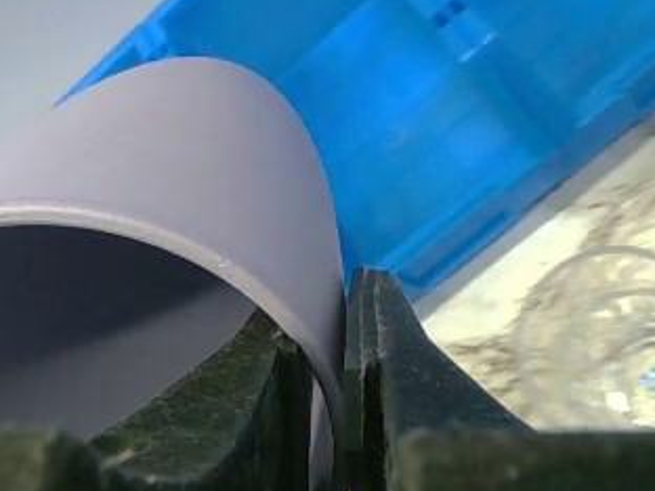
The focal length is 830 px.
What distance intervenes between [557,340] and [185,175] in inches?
13.87

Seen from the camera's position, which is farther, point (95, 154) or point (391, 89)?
point (391, 89)

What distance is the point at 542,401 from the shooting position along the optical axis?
1.416ft

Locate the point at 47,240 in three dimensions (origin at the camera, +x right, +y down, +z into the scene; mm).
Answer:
(-55, -1, 167)

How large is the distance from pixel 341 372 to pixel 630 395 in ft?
1.108

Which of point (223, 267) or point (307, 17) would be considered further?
point (307, 17)

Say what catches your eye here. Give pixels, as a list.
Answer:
- lilac cup (97, 242)

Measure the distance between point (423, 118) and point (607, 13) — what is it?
0.130 meters

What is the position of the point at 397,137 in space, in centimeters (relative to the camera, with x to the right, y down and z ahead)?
(4.6, -7.0, 53.1)

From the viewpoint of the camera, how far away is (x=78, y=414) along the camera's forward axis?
16.4cm

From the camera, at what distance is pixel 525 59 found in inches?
19.45

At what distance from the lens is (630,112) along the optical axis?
0.414m

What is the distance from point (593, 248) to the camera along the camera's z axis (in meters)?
0.440

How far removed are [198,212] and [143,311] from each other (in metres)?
0.076

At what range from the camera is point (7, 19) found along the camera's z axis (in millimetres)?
637

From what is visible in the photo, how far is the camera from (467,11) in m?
0.395

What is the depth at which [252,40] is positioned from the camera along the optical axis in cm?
56.7

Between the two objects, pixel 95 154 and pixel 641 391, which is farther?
pixel 641 391
